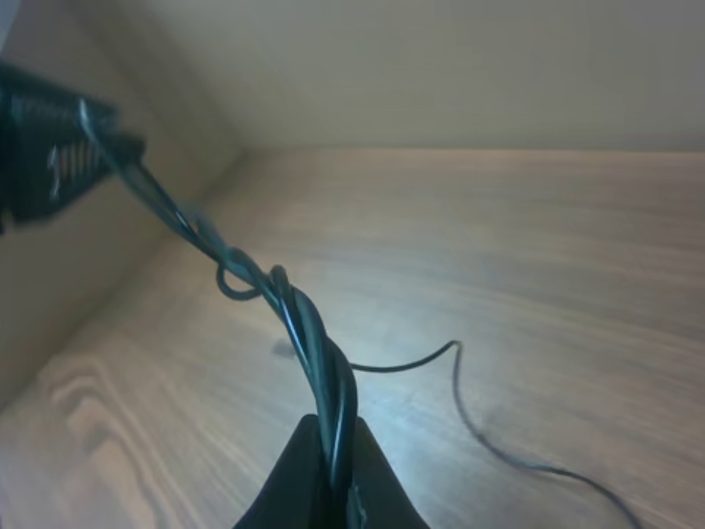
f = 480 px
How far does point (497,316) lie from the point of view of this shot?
499 millimeters
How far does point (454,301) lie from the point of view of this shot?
537 millimeters
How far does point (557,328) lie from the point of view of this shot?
459 millimeters
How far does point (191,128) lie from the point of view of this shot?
1017 millimeters
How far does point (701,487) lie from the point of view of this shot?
334 millimeters
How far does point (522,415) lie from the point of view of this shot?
421 millimeters
